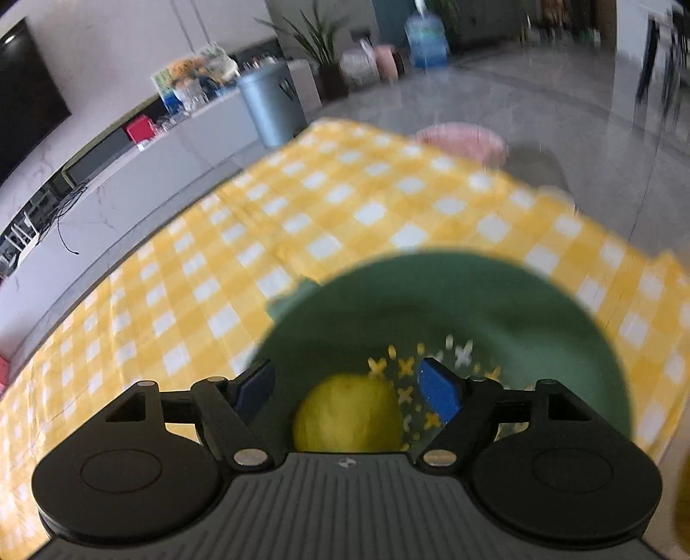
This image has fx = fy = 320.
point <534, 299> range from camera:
0.146 m
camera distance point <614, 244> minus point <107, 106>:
-0.877 m
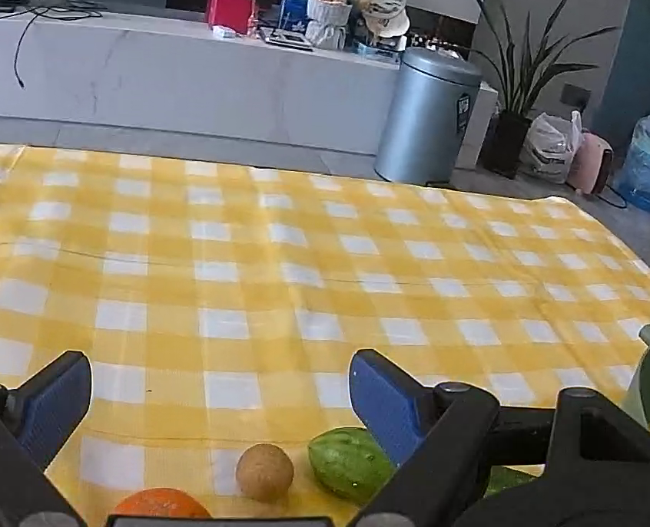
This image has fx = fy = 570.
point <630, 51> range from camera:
2.186 m
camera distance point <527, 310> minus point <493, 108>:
-1.450 m
